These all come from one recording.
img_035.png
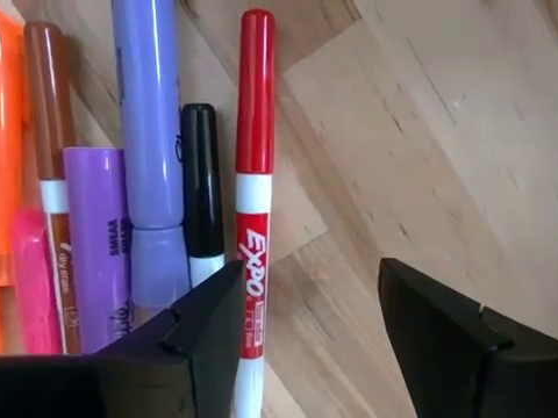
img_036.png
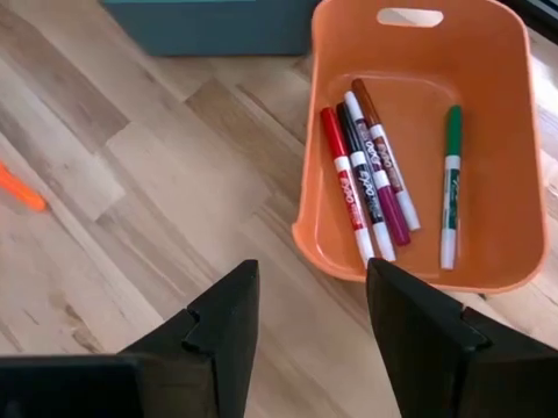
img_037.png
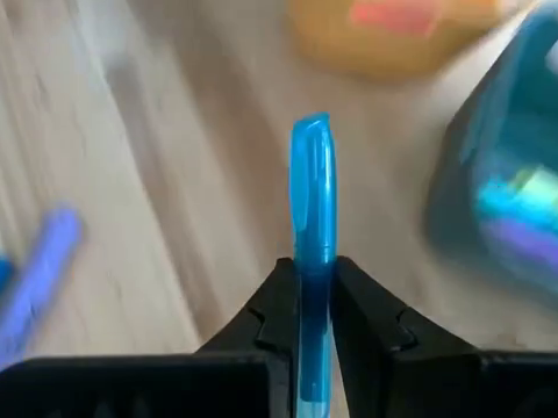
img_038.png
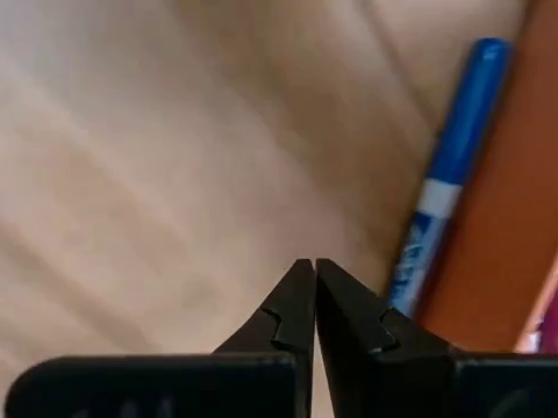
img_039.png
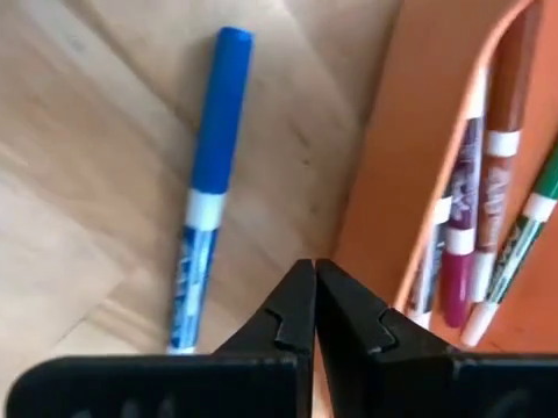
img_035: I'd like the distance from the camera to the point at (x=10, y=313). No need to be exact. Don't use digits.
fourteen centimetres
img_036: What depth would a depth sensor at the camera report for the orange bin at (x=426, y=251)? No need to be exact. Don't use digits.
twenty-eight centimetres
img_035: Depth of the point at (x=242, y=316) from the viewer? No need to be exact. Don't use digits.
ten centimetres
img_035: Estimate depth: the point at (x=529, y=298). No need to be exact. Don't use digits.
twelve centimetres
